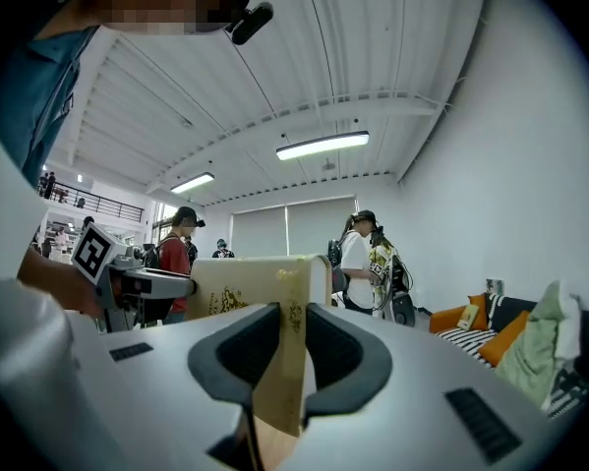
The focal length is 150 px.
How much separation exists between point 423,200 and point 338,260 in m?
2.12

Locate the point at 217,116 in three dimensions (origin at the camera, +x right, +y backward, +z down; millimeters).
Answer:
(-901, -1361, -1385)

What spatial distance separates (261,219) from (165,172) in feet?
7.65

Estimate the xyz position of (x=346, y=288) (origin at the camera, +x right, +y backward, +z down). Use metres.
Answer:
(0.390, -1.052, 0.400)

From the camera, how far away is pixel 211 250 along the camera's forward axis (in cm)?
396.2

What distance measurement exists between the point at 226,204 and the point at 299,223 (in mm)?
2180

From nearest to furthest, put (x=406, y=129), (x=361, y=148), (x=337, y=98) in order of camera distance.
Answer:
1. (x=337, y=98)
2. (x=406, y=129)
3. (x=361, y=148)

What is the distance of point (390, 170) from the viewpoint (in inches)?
102.43

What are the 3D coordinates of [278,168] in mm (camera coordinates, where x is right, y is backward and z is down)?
(-291, -2593, -1225)

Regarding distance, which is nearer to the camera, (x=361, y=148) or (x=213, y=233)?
(x=361, y=148)

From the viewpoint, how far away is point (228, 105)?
125.1 centimetres

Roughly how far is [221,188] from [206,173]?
3.745 feet

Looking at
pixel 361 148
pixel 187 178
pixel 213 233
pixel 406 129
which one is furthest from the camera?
pixel 213 233

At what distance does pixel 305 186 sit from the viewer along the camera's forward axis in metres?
3.33

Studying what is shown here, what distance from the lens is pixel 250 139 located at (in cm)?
166.7

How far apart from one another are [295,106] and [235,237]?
3322 millimetres

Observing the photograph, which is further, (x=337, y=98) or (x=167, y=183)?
(x=167, y=183)

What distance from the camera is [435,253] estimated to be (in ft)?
5.81

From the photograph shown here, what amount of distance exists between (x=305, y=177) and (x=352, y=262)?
2390mm

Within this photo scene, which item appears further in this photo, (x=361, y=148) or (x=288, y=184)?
(x=288, y=184)

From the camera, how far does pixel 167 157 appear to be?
1.83 metres

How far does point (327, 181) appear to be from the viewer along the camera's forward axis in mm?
3151

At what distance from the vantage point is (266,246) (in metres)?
3.58
